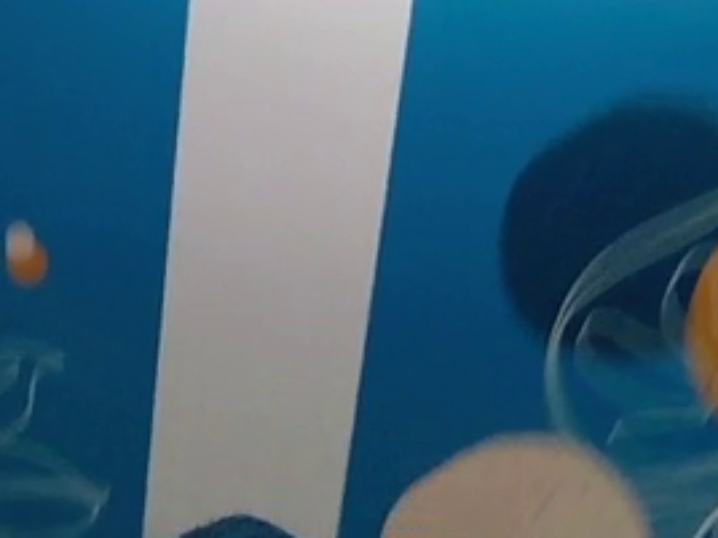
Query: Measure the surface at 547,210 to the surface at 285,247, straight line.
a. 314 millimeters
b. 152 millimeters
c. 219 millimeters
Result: b
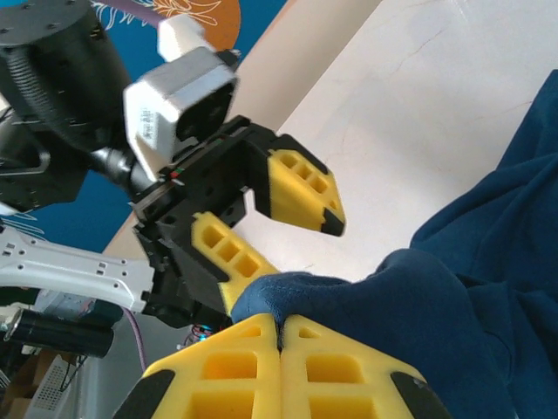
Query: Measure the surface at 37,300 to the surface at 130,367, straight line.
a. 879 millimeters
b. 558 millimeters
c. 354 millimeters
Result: c
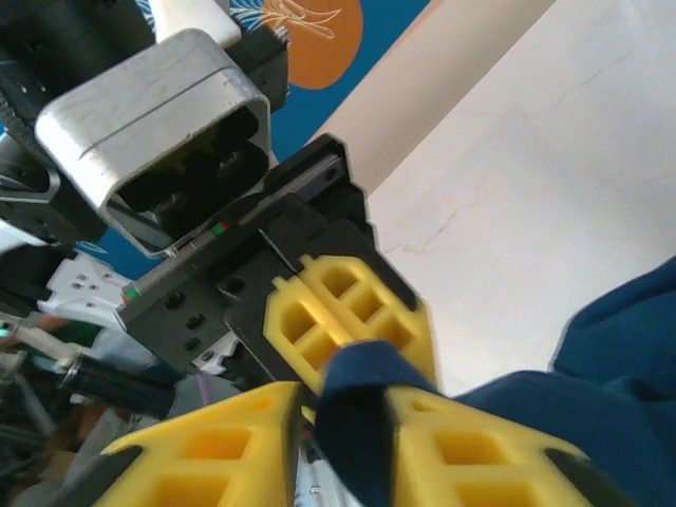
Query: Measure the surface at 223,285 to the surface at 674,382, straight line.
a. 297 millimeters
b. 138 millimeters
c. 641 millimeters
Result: a
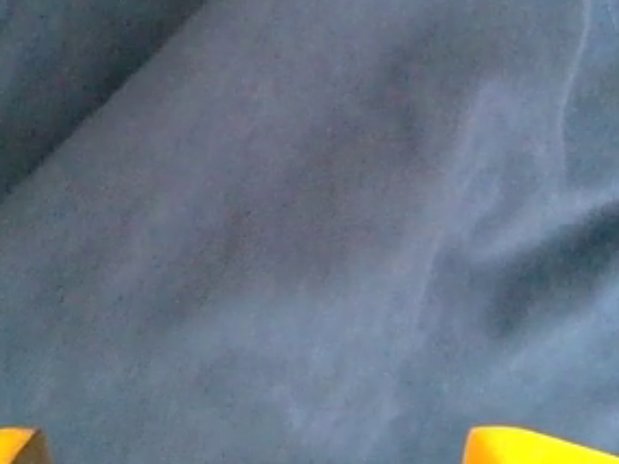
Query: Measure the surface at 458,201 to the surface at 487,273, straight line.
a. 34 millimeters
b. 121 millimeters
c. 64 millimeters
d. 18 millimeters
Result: d
